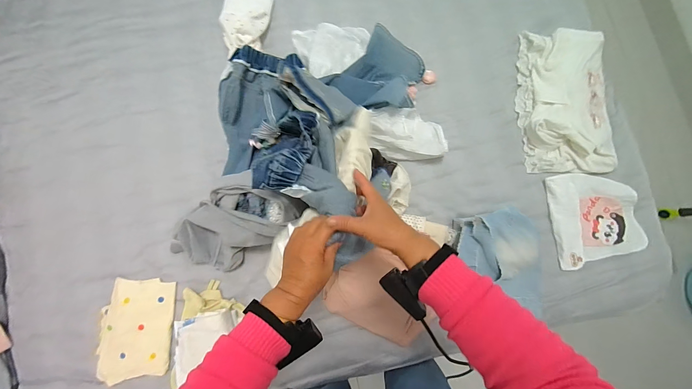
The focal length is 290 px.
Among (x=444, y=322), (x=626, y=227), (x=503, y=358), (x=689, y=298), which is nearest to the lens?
(x=503, y=358)

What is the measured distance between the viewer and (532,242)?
622 millimetres

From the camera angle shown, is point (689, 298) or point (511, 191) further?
point (689, 298)

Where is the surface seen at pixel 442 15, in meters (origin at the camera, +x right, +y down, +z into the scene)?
(0.264, -0.490, 0.797)

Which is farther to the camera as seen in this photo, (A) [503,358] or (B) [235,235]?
(B) [235,235]

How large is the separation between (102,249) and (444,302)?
0.786 meters

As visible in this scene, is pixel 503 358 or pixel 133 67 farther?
pixel 133 67

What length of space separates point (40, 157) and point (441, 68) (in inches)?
40.93

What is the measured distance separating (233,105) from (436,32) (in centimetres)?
57.1

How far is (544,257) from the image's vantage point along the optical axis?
743 millimetres

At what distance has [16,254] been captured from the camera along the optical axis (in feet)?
2.250

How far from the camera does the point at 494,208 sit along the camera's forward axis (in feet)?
2.427

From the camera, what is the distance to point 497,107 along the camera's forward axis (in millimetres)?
760

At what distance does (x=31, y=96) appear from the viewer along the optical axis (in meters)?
0.744

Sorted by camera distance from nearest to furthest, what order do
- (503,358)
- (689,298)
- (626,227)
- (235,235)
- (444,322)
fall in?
1. (503,358)
2. (444,322)
3. (235,235)
4. (626,227)
5. (689,298)

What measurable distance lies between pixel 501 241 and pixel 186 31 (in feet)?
3.104

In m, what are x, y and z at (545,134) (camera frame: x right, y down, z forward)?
(0.490, -0.147, 0.717)

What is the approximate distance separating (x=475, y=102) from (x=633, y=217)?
492 millimetres

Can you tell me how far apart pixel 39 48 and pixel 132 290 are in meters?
0.689

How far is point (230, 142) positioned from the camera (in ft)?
2.182

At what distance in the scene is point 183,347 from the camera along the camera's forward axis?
1.969ft

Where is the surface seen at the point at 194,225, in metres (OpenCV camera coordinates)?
(-0.347, 0.072, 0.670)

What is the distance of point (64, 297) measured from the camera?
67.6cm
